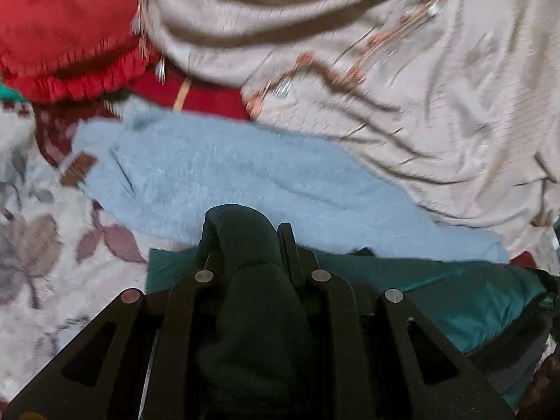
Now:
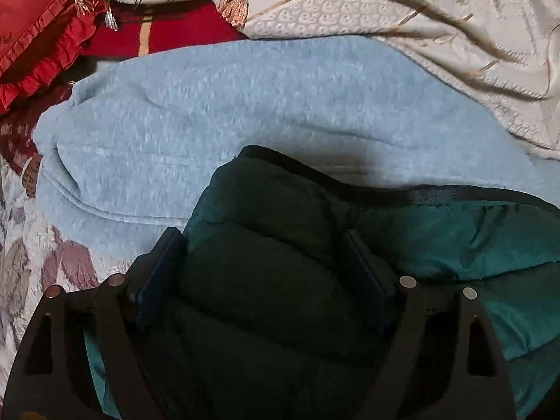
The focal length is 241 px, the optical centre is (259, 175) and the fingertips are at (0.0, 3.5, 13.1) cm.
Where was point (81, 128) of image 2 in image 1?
[144, 149]
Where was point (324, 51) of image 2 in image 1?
[300, 145]
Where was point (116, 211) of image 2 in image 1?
[164, 211]
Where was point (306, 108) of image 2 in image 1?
[285, 175]
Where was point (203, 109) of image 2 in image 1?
[227, 162]
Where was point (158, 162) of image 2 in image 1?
[196, 187]
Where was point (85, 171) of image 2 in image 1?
[146, 180]
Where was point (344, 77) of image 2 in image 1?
[309, 162]
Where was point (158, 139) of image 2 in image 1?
[198, 173]
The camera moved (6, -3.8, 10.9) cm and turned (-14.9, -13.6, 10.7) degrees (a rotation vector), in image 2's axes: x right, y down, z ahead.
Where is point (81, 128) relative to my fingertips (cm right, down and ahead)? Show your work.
Match in image 1: (144, 149)
Lens distortion: too large to triangulate
Depth ≈ 14.9 cm
Right of the camera ≈ -14.1 cm
Down from the camera ≈ -3.7 cm
From the fingertips = (right, down, depth) - fingertips = (-14.1, -3.7, 14.9) - (0.0, 3.5, 13.1) = (-14.1, -7.2, 1.8) cm
If I closed now, would that point be between the fingertips? no
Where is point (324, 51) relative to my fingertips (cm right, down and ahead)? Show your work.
Match in image 1: (300, 145)
Lens distortion: too large to triangulate
Depth ≈ 16.8 cm
Right of the camera ≈ 5.2 cm
Down from the camera ≈ -9.8 cm
From the fingertips = (right, down, depth) - fingertips = (5.2, -9.8, 16.8) - (0.0, 3.5, 13.1) = (5.2, -13.3, 3.7) cm
If I closed now, would that point be between the fingertips? no
